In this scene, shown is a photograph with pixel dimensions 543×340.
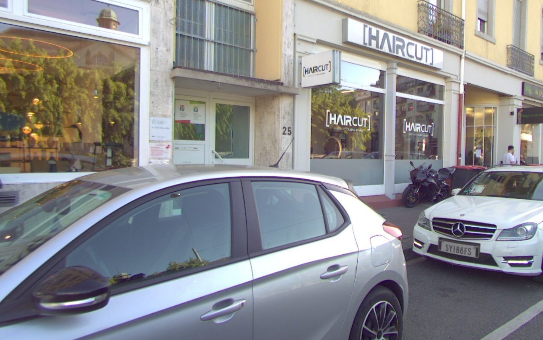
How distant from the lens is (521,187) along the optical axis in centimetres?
661

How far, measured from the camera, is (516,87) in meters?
14.3

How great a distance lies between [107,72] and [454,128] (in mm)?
9565

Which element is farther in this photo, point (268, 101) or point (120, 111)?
point (268, 101)

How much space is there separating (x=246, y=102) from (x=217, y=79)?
1.67 meters

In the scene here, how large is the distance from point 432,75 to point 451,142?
208 centimetres

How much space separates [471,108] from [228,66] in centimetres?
1352

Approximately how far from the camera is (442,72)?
1137 cm

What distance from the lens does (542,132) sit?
16.8 m

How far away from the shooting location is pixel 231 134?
9.26m

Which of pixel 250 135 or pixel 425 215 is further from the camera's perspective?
pixel 250 135

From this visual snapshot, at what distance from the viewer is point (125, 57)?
23.9 ft

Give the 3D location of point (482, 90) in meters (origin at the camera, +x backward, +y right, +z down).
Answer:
(-14.64, 8.16, -2.95)

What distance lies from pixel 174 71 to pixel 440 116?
8798 millimetres

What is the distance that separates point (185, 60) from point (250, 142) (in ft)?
6.58

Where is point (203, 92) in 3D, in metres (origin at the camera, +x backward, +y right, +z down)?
(-7.64, -1.29, -1.44)

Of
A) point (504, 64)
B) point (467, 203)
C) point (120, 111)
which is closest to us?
point (467, 203)

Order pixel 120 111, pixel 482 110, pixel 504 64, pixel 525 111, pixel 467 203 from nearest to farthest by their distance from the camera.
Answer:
pixel 467 203 < pixel 120 111 < pixel 504 64 < pixel 525 111 < pixel 482 110

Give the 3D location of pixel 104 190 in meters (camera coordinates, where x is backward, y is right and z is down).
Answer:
(-1.94, -0.79, 0.09)

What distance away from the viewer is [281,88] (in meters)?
7.43

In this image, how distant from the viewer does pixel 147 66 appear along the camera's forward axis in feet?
20.2

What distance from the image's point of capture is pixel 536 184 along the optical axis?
707 centimetres

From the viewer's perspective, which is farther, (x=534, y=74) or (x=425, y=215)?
(x=534, y=74)
